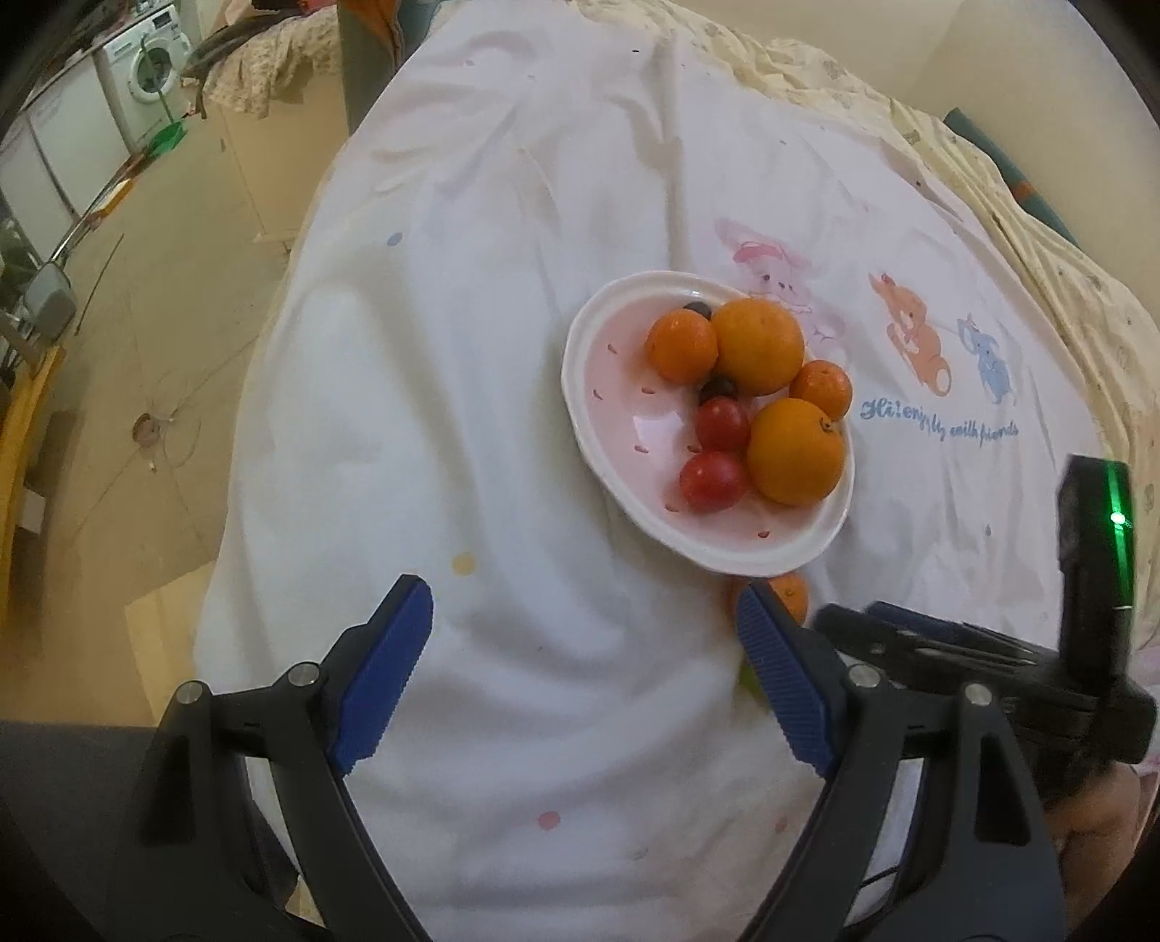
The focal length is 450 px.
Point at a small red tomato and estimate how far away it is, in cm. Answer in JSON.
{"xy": [715, 479], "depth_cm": 22.1}
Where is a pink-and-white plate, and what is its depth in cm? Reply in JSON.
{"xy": [630, 420], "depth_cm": 24.8}
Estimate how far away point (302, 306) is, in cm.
21.9
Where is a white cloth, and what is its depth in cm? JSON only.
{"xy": [541, 155], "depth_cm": 30.3}
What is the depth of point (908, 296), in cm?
35.8
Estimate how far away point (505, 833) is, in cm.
14.0
